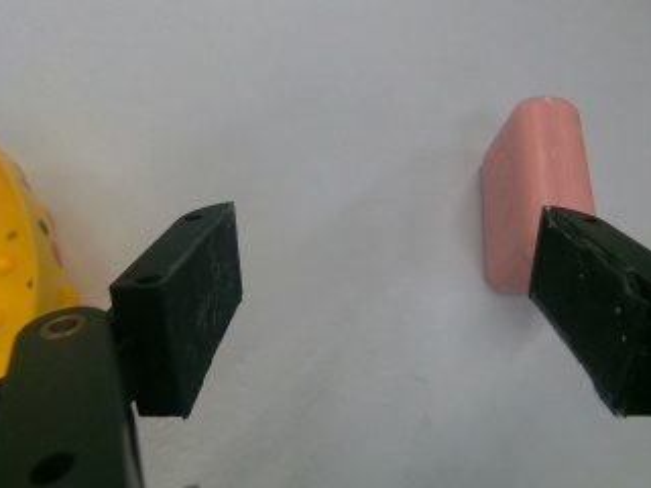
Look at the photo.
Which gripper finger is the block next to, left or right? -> The block is next to the right gripper finger, which partly covers it.
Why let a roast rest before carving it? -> Resting lets the juices settle back into the meat so less runs out when you cut it.
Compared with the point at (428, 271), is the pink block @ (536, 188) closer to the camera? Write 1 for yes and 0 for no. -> 1
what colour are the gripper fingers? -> Black
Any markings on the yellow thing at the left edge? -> Yes, it has small dark spots on its surface.
